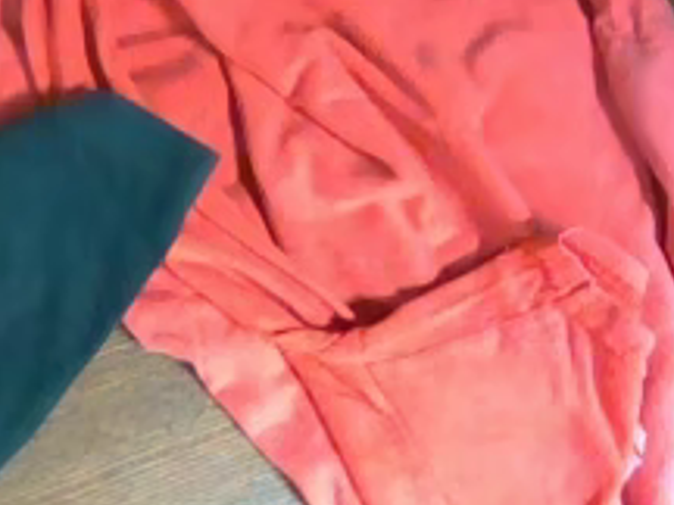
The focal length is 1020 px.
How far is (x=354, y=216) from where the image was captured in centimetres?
43.3

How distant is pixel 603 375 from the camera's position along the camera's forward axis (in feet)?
1.44

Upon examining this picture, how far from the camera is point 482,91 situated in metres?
0.45

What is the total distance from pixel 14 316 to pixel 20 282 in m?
0.01

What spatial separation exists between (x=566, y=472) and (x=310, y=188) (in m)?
0.15

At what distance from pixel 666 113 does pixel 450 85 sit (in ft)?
0.30

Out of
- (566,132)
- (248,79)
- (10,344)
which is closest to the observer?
(10,344)

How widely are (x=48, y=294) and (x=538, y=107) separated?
22.6 cm

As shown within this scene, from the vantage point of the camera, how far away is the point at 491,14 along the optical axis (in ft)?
1.53

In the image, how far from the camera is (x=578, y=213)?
1.490 feet

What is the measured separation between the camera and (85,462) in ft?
1.30

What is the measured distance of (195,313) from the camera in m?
0.41

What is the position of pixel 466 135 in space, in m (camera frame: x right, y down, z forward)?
(0.050, -0.049, 0.443)

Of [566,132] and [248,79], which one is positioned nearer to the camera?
[248,79]

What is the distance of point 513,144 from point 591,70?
2.21 inches

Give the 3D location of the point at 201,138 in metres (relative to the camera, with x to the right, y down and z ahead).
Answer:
(-0.057, -0.047, 0.421)

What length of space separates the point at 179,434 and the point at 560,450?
5.81 inches

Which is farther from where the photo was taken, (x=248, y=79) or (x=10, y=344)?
(x=248, y=79)

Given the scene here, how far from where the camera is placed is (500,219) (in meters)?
0.44

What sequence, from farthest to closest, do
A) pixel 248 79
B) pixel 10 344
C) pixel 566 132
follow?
pixel 566 132 → pixel 248 79 → pixel 10 344

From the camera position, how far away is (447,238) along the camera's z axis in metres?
0.44

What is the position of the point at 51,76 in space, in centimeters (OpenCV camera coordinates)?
(-11.7, -7.3, 40.6)
